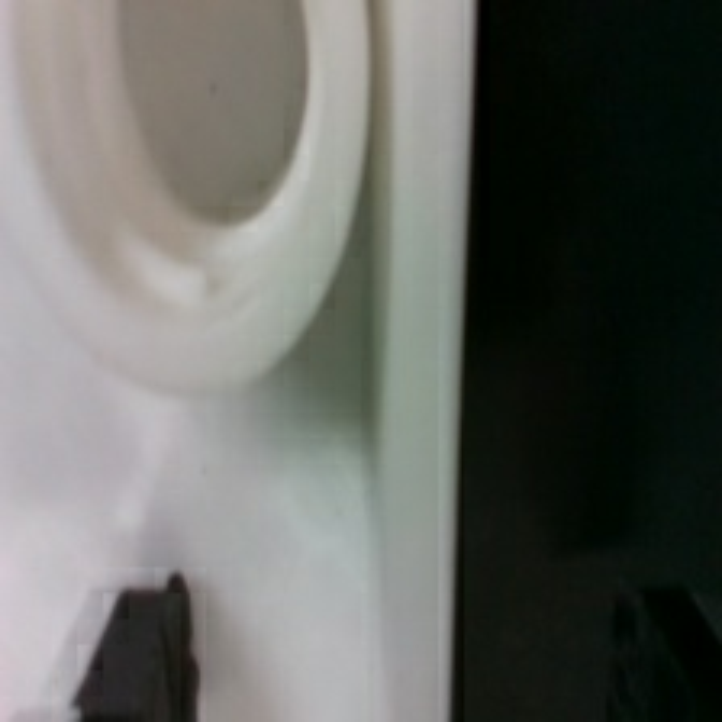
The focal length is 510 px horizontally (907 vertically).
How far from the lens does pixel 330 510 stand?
86mm
